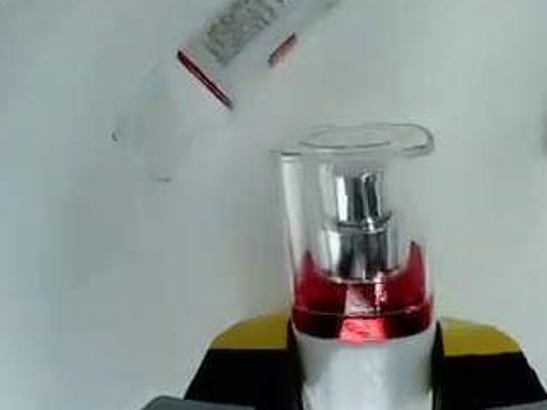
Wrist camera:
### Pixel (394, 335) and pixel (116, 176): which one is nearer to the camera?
Pixel (394, 335)

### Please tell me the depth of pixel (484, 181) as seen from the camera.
Roughly 149 mm

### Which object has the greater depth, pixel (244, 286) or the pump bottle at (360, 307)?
Pixel (244, 286)

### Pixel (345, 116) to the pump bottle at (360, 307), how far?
Roughly 92 mm

